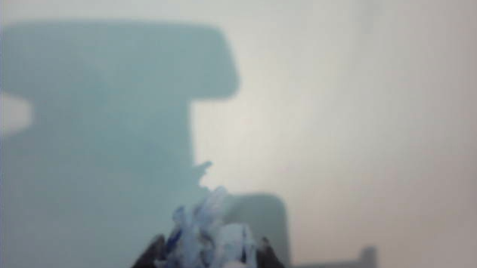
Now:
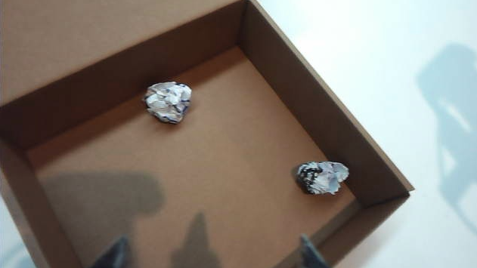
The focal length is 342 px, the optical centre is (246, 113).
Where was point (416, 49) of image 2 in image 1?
out of view
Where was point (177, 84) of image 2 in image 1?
out of view
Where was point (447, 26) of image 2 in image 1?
out of view
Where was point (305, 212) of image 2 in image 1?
out of view
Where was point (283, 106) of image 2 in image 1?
out of view
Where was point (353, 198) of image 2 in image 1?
out of view
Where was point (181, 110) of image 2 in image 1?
out of view
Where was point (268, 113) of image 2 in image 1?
out of view
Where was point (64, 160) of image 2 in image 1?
out of view
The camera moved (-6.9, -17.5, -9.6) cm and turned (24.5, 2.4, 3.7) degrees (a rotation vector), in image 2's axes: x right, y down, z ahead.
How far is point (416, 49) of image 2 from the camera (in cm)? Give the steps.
In image 1: out of view, so can't triangulate
Depth ≈ 35.8 cm
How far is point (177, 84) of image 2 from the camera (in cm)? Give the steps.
In image 1: out of view, so can't triangulate
Depth ≈ 27.4 cm
